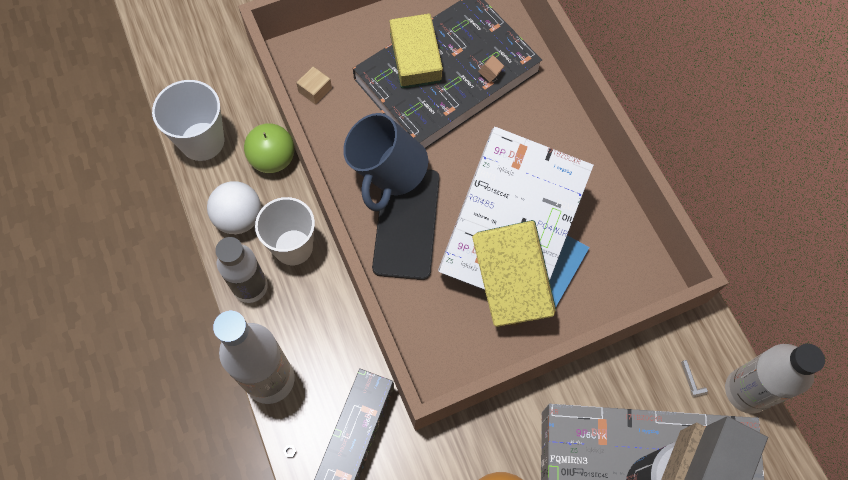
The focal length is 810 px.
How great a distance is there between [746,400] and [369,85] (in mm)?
615

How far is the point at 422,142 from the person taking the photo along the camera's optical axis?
1.072 m

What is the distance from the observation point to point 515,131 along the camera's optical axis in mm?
1103

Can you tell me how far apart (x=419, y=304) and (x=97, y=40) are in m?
1.447

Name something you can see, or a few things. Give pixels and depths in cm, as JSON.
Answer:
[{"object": "bottle", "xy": [240, 270], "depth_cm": 92.0}]

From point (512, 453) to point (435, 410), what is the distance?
12.4 centimetres

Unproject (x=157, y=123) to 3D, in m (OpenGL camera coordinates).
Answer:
(-0.331, 0.145, -1.007)

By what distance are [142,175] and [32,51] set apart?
1.541 ft

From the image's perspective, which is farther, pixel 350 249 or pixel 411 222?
pixel 411 222

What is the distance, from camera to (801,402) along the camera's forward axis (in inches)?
58.54

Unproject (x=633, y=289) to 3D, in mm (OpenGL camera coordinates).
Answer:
(264, -62, -1020)

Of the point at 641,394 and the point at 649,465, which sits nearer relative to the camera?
the point at 649,465

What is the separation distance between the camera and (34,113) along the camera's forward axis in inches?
77.41

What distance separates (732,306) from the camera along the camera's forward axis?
5.256 feet

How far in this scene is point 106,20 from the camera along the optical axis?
2.071 meters

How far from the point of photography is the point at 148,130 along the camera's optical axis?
1.953 metres

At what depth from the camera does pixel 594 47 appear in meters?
1.769

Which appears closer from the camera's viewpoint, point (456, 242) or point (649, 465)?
point (649, 465)
